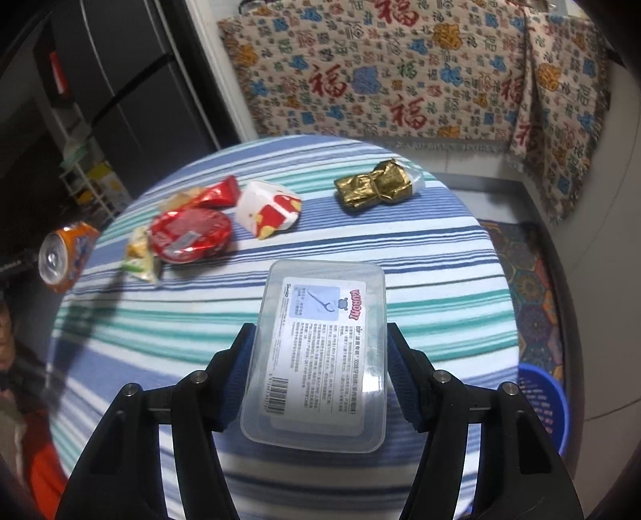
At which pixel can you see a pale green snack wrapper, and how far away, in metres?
(140, 256), 0.217 metres

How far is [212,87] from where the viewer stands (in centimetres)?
61.5

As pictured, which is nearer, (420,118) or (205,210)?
(205,210)

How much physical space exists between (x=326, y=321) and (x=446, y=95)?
2.611 ft

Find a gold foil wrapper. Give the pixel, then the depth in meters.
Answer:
[375, 188], 0.233 meters

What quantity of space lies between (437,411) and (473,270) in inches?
6.02

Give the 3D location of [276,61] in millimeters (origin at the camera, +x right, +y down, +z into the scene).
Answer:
(-130, -635, 570)

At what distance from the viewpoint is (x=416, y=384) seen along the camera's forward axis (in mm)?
72

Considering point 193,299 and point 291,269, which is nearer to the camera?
point 291,269

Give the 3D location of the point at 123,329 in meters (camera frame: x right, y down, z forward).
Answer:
(-0.221, 0.073, 0.209)

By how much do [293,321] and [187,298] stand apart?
163 mm

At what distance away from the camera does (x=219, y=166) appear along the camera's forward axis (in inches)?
15.37

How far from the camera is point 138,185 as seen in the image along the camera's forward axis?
3.625 feet

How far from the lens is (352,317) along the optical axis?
0.340 feet

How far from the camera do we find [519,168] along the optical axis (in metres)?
0.571

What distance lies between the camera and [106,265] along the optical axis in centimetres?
29.6

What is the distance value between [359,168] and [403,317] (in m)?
0.204

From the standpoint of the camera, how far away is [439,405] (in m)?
0.061

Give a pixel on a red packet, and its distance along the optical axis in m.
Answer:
(218, 194), 0.281 m

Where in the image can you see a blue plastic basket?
[545, 404]

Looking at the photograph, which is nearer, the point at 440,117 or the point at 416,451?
the point at 416,451

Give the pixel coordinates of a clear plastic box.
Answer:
[321,352]

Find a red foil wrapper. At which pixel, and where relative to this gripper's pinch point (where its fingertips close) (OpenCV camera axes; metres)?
(192,236), offset (-0.119, -0.063, 0.080)
